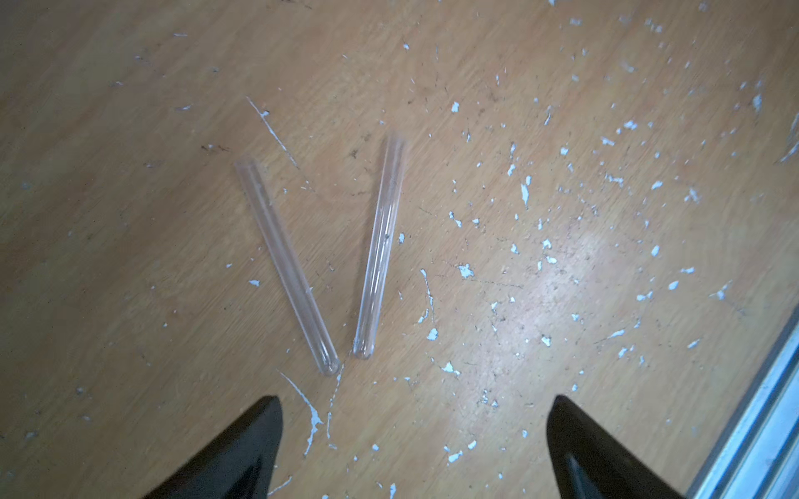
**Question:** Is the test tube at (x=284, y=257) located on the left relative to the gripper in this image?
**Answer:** yes

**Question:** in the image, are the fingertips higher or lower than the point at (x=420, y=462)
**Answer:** In the image, the fingertips appear higher than the point at (x=420, y=462).

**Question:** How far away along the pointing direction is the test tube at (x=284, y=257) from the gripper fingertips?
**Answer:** 0.11 metres along the approach axis.

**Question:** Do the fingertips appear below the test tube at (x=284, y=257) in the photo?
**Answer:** Yes.

